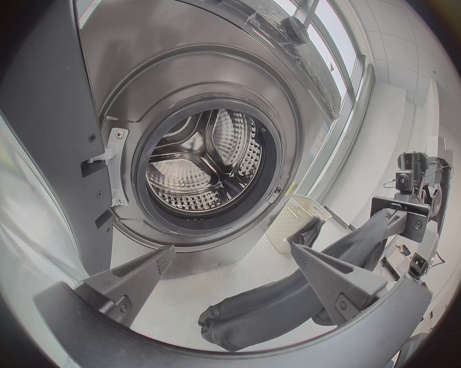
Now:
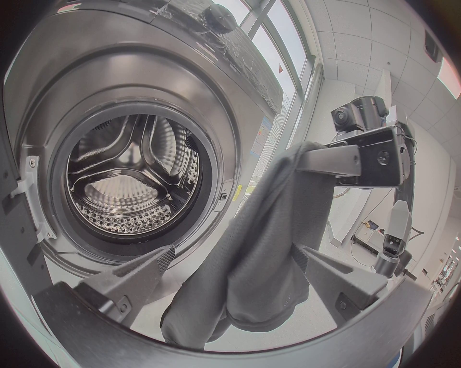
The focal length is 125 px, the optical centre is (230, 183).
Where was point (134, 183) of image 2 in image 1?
[191, 167]
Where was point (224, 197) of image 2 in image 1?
[278, 190]
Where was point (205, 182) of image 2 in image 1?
[265, 175]
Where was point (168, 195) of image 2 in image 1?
[219, 182]
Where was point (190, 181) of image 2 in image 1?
[242, 172]
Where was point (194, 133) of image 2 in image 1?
[270, 131]
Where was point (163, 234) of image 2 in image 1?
[218, 215]
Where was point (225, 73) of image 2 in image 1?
[299, 81]
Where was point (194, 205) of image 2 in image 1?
[251, 193]
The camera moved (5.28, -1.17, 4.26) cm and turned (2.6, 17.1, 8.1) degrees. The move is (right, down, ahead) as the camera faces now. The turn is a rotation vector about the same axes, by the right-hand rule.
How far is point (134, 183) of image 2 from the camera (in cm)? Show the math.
In image 1: (191, 167)
Lens distortion: too large to triangulate
Depth by eye ≈ 40.4 cm
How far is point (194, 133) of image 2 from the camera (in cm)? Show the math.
In image 1: (270, 131)
Lens distortion: too large to triangulate
Depth by eye ≈ 19.6 cm
